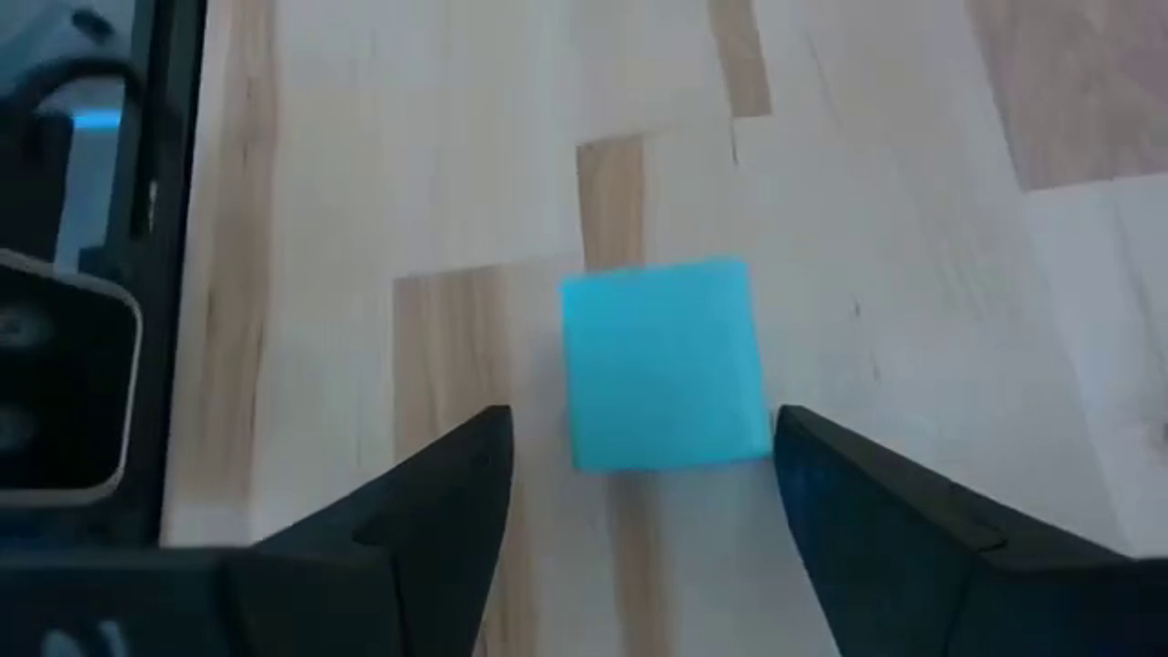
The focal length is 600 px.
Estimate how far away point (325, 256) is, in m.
0.136
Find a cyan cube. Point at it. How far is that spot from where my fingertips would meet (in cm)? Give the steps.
Where the fingertips would meet: at (651, 433), depth ≈ 10.9 cm
Cyan cube: at (667, 400), depth ≈ 8.8 cm
Ahead = object depth - fingertip depth = 8.8 - 10.9 = -2.1 cm
Right of the fingertips ≈ 0.0 cm
Down from the fingertips ≈ -0.8 cm
Straight-line distance = √(ahead² + right² + down²) = √((-2.1)² + 0.0² + (-0.8)²) = 2.2 cm
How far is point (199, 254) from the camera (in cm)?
14.2
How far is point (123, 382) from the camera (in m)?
0.118
